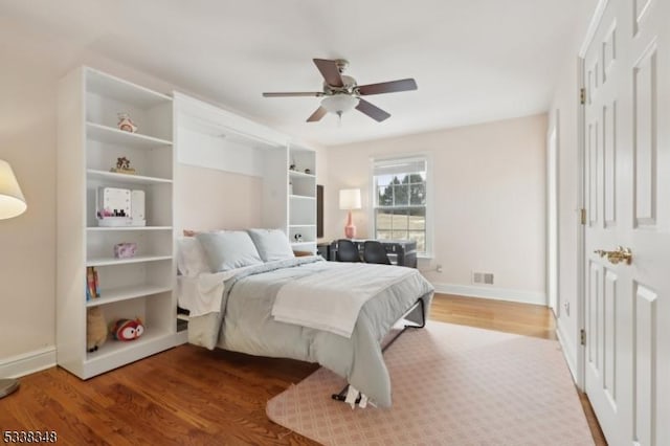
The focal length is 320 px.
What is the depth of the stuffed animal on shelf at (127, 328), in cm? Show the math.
Endpoints: (109, 329), (144, 329)
Actual size ≈ 29.7 cm
Size in pixels = 144 - 109 = 35 px
Depth = focal length × actual size / size in pixels = 320 × 29.7 / 35 = 271.5 cm
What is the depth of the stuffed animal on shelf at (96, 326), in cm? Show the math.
Endpoints: (97, 306), (97, 349)
Actual size ≈ 33.6 cm
Size in pixels = 349 - 306 = 43 px
Depth = focal length × actual size / size in pixels = 320 × 33.6 / 43 = 250.0 cm
